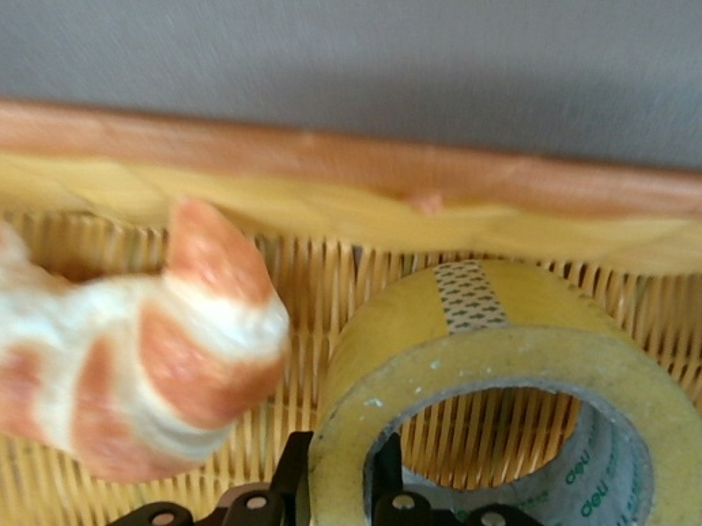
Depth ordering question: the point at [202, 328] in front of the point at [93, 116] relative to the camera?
No
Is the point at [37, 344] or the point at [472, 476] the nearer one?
The point at [37, 344]
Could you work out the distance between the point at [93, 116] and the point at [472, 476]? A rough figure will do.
182 mm
